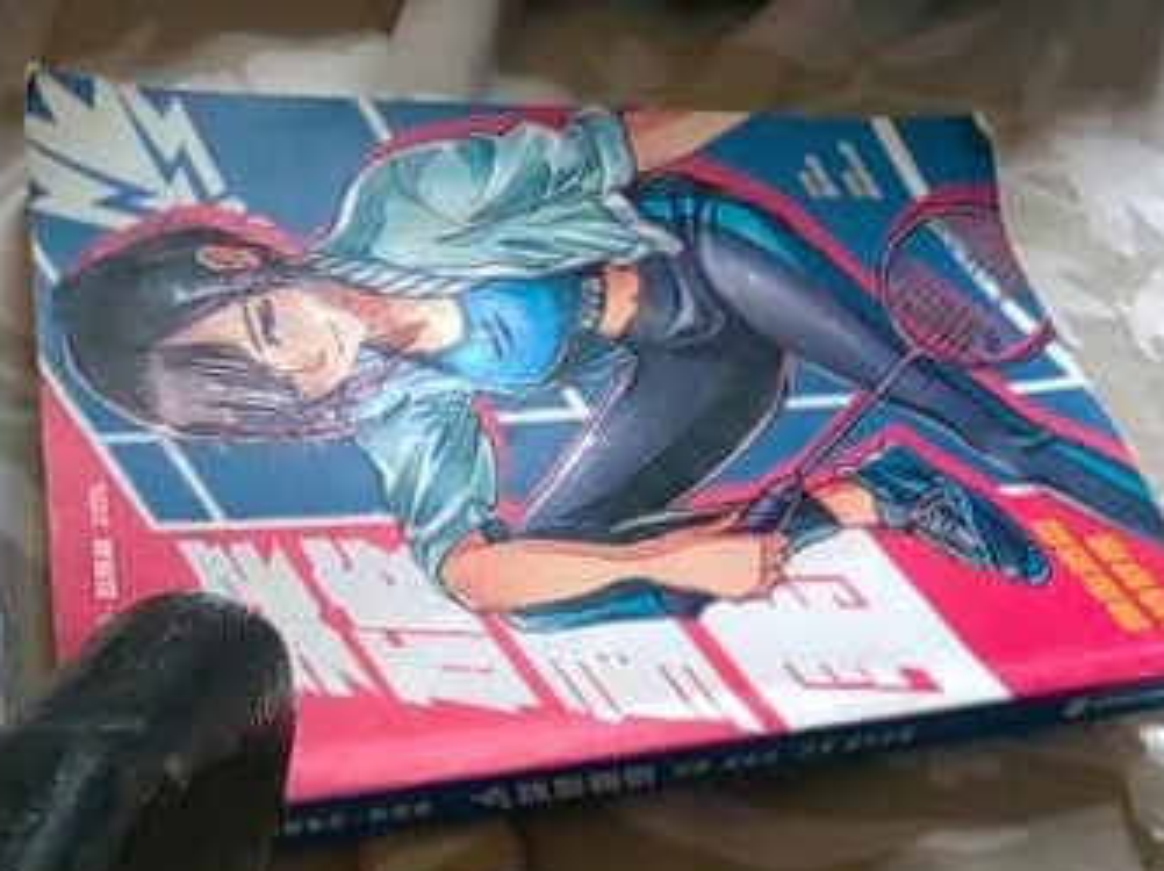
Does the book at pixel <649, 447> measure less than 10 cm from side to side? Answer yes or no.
No
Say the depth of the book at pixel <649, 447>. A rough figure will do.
About 25 cm
